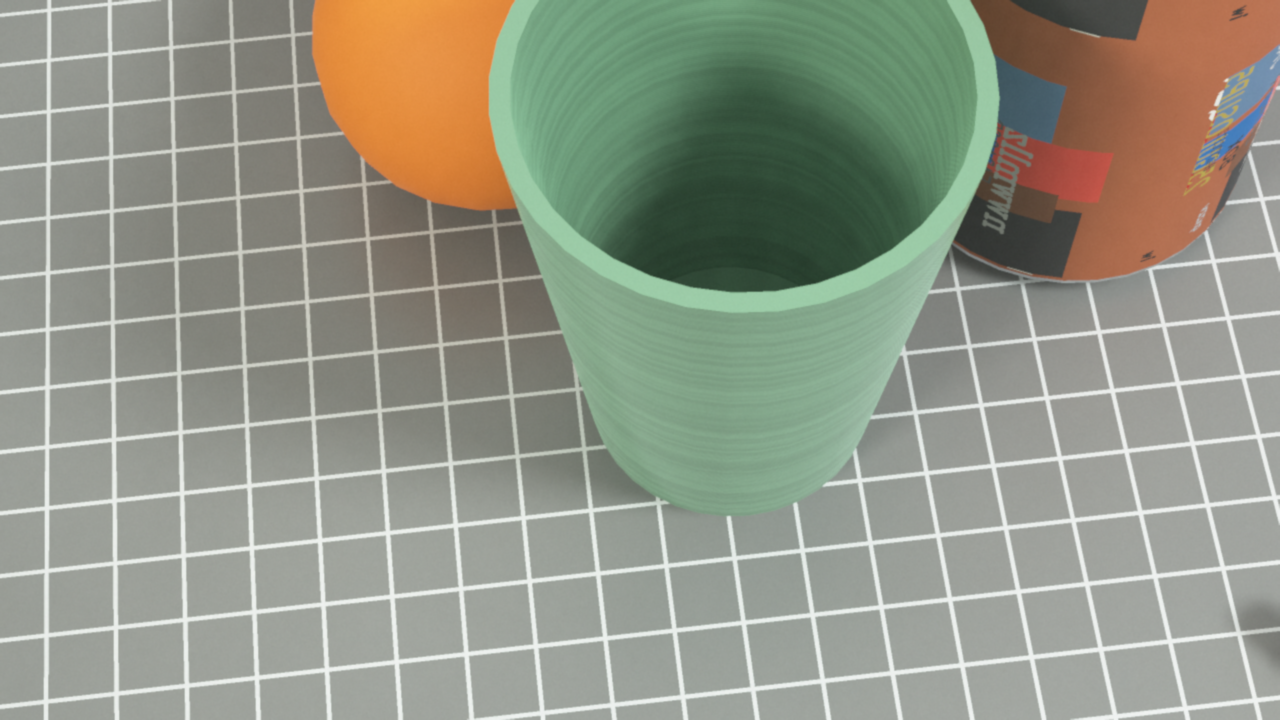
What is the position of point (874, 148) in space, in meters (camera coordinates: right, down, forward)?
(0.037, -0.033, 0.359)

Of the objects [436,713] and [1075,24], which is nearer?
[1075,24]

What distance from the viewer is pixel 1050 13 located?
33.6 cm

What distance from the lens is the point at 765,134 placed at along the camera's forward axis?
1.224 ft

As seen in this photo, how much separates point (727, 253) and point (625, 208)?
0.030 metres

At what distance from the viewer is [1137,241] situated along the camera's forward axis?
391 mm

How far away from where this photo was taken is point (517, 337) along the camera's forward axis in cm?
40.4

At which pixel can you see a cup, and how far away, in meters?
[736, 204], 0.390 meters

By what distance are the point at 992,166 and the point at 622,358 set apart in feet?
0.276

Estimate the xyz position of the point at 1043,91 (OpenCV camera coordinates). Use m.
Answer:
(0.063, -0.042, 0.353)

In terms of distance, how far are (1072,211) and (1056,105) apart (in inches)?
1.21

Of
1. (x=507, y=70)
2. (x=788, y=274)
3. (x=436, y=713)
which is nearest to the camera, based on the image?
(x=507, y=70)

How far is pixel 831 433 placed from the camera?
360mm

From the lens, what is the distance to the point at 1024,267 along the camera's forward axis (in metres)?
0.400

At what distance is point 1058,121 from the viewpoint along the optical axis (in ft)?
1.176

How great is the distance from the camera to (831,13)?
344mm

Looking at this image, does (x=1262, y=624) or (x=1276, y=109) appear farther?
(x=1276, y=109)

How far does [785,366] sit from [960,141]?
40 mm
